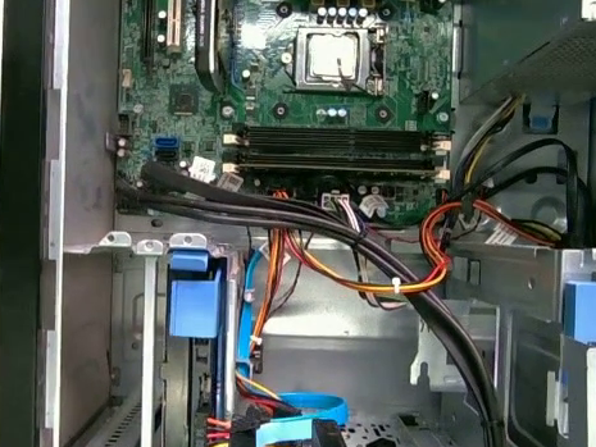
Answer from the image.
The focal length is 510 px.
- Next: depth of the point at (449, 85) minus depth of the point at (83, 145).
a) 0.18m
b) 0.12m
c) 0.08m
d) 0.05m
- c
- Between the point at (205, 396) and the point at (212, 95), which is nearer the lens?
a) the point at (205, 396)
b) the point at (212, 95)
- a
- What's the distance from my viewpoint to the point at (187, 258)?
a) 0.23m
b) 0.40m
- a
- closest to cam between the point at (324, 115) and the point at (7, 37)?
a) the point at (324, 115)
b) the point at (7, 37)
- b
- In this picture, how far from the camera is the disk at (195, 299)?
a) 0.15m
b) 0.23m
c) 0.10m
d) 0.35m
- b
